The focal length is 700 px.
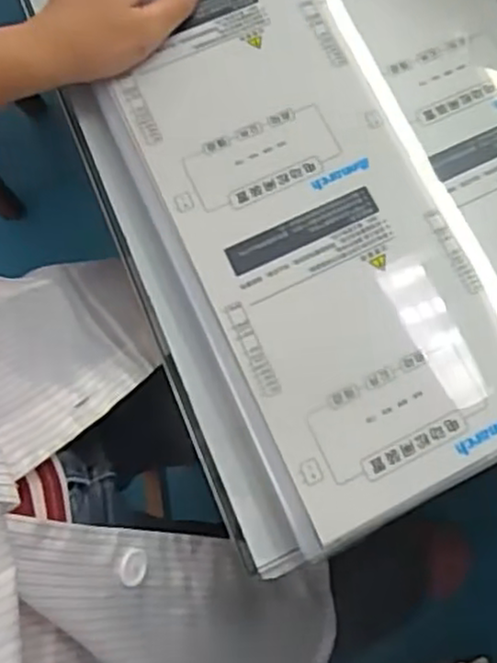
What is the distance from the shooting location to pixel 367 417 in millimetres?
396

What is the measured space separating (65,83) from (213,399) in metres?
0.238

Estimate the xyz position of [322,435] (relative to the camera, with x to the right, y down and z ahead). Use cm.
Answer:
(4.3, 5.7, 39.7)

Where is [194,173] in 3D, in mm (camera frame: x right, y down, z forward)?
(-34, -102, 453)

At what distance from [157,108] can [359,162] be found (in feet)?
0.464

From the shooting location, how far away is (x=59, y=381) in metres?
0.445

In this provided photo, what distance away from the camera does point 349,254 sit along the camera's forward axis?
1.391ft

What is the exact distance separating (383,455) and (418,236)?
13.5cm

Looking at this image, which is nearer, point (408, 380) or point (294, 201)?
point (408, 380)

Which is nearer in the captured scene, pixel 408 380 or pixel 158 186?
pixel 408 380

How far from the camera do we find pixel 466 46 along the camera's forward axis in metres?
0.447

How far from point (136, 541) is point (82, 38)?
1.041 feet

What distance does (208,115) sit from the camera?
1.510 ft

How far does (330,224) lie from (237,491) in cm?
16.7

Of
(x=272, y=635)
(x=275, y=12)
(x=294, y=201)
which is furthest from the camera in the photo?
(x=272, y=635)

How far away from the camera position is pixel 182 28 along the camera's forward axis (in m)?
0.484

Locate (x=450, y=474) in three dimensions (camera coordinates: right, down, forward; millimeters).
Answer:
(112, 78, 384)

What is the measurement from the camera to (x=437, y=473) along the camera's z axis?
0.383 meters

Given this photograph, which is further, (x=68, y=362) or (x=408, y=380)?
(x=68, y=362)

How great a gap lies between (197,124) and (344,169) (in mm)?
102

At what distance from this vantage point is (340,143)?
17.55 inches

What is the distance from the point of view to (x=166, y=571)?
0.463 meters

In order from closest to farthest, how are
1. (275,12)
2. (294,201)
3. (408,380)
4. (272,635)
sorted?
1. (408,380)
2. (294,201)
3. (275,12)
4. (272,635)
